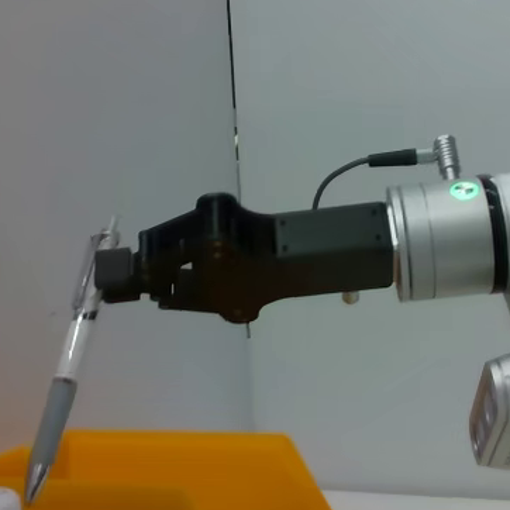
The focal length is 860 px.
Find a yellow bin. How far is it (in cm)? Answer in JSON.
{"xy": [133, 505], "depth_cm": 47.2}
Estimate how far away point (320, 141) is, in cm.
90.5
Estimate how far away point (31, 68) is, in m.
0.64
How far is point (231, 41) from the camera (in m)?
0.94
